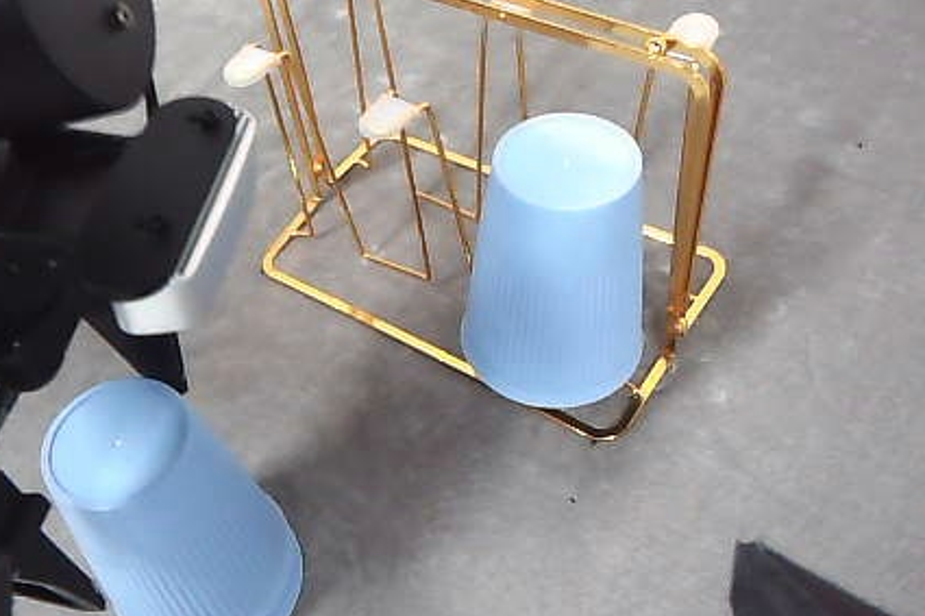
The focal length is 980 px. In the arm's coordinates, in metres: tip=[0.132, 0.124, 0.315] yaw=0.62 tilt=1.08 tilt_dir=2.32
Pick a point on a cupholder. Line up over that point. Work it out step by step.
Cupholder: pixel (484, 1)
Where the gripper would land: below the image
Error right in the image ≈ 0.020 m
Error up in the image ≈ 0.305 m
Image right, in the arm's axes = (cos(yaw), sin(yaw)) = (cos(0.62), sin(0.62)) = (0.814, 0.581)
Image up, in the arm's axes = (-sin(yaw), cos(yaw)) = (-0.581, 0.814)
Move = error right × image right + error up × image up = 0.020 × (0.814, 0.581) + 0.305 × (-0.581, 0.814) = (-0.161, 0.260) m
New position = tip + move = (0.132, 0.124) + (-0.161, 0.260) = (-0.029, 0.384) m
Length of the move = √((-0.161)² + 0.260²) = 0.306 m
Lined up to begin with (within 0.02 m)? 0.306 ≥ 0.02, so no
